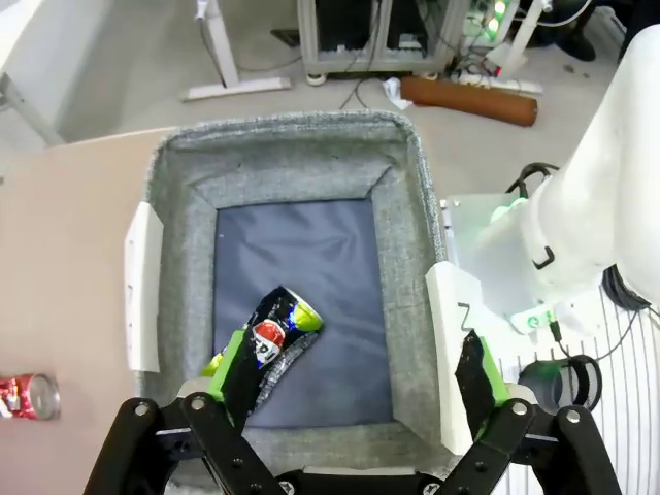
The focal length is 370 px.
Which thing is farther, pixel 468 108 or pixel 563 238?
pixel 468 108

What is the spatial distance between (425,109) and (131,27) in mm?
1729

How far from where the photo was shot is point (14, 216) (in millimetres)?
381

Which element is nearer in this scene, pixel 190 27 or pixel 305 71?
pixel 305 71

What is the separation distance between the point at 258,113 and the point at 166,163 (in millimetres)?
1204

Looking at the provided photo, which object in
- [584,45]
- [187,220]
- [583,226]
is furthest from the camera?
[584,45]

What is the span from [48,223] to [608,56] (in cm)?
279.7

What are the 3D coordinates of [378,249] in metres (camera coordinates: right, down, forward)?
(0.047, -0.004, 0.356)

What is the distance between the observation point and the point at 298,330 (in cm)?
29.7

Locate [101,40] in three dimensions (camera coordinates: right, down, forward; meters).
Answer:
(-1.341, -1.245, 1.652)

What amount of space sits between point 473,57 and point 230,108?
112.9 cm

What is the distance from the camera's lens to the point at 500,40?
145.0cm

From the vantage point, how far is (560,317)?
0.46m

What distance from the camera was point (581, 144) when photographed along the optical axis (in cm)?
25.8

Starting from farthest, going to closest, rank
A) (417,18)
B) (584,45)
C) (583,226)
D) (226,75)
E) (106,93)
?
1. (584,45)
2. (106,93)
3. (226,75)
4. (417,18)
5. (583,226)

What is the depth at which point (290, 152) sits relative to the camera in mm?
335

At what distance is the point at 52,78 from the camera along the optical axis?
1439mm

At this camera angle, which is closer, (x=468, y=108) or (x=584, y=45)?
(x=468, y=108)

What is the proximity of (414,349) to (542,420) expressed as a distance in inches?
8.79

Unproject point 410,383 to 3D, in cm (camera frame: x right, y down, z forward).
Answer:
(6.9, 11.1, 30.2)

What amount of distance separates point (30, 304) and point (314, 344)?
1.133ft

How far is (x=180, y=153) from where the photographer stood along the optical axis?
0.30 metres

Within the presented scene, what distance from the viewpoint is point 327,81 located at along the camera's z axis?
4.712ft
